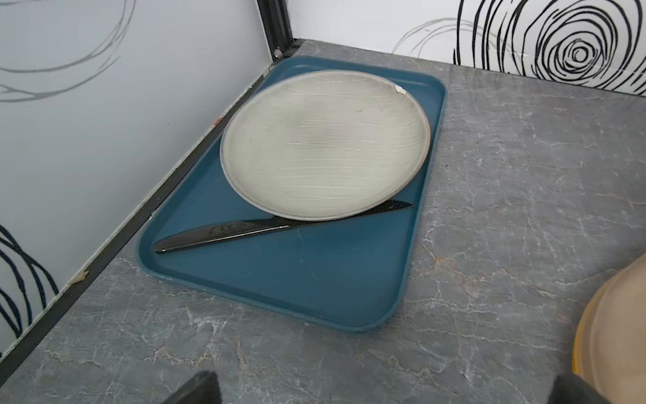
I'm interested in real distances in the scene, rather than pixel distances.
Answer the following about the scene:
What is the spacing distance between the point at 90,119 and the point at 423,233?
12.52 inches

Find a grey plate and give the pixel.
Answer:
(324,144)

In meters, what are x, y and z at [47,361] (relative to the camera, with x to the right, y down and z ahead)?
(-0.185, 0.102, 0.281)

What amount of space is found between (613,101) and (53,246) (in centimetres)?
60.1

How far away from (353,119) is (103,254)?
28.0 cm

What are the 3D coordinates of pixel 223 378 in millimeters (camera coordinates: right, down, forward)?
(-63, 110, 252)

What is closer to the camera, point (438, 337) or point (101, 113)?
point (438, 337)

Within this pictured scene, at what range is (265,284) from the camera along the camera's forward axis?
28.5 centimetres

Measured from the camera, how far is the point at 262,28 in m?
0.529

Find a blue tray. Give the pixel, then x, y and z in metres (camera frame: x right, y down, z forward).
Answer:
(324, 283), at (0.004, 0.059, 0.277)

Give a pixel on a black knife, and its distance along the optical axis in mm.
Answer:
[243,233], 311 mm

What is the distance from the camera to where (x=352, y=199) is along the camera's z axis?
0.985 ft

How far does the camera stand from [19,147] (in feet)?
1.043

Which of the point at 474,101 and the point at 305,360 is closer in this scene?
the point at 305,360

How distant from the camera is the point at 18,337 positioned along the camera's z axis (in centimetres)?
34.7

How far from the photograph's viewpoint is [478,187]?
31.0cm

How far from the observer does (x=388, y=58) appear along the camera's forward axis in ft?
1.572

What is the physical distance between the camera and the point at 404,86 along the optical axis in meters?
0.409

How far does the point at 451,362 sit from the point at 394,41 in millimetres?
427

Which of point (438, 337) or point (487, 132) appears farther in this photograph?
point (487, 132)
